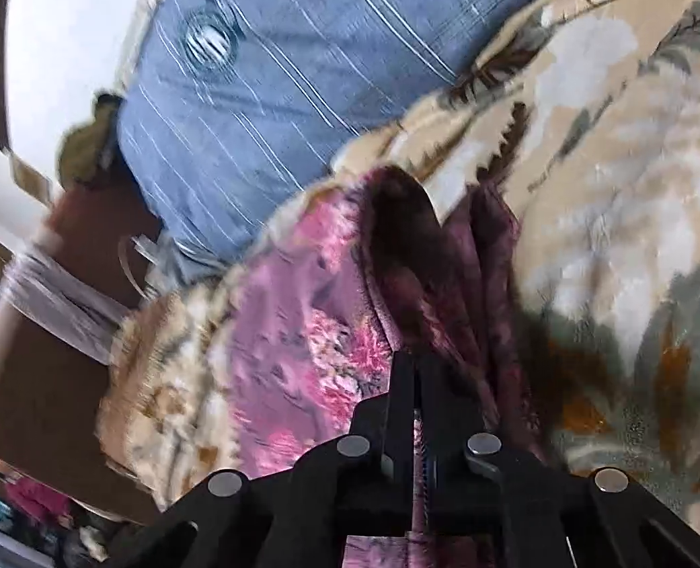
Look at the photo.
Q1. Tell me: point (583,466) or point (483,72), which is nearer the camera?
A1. Point (583,466).

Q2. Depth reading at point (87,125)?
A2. 95 cm.

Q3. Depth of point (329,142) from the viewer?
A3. 52 cm.

